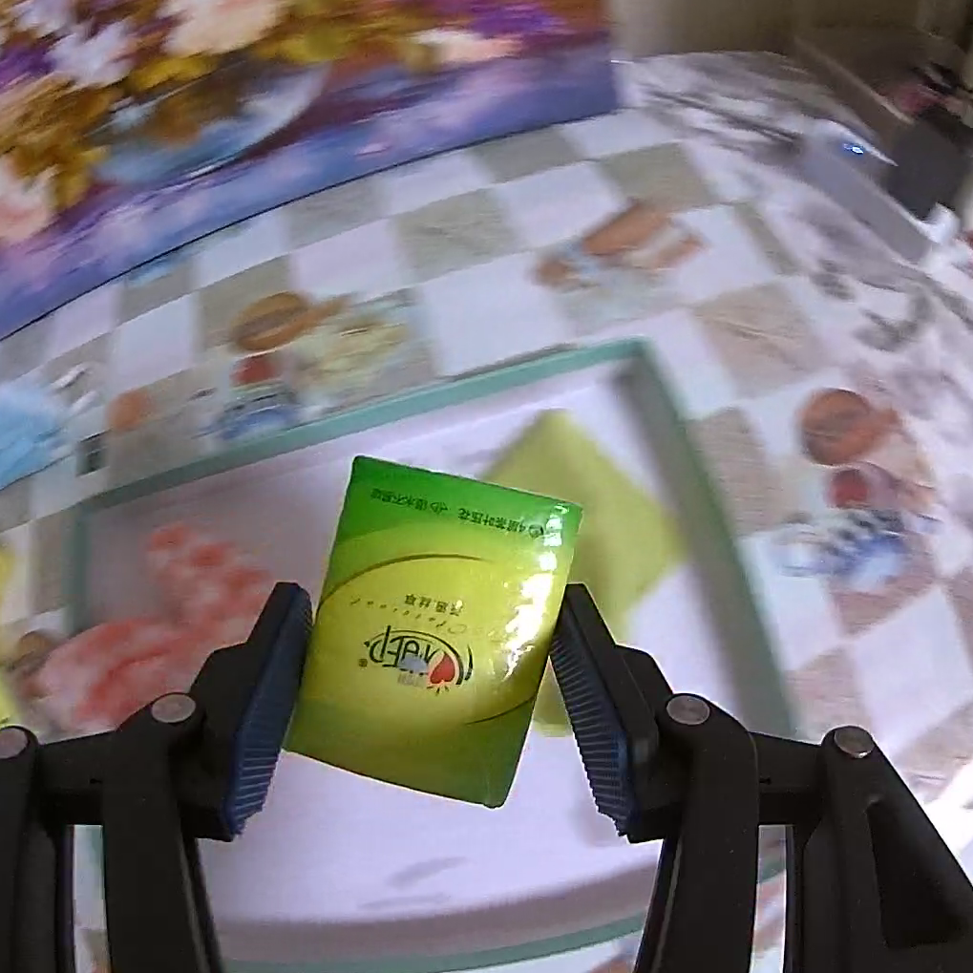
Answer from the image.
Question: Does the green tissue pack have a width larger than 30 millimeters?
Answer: yes

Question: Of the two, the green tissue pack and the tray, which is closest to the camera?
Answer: the green tissue pack

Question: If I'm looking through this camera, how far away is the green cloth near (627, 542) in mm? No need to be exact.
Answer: 212 millimeters

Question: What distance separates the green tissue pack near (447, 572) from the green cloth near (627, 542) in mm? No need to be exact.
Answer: 130 millimeters

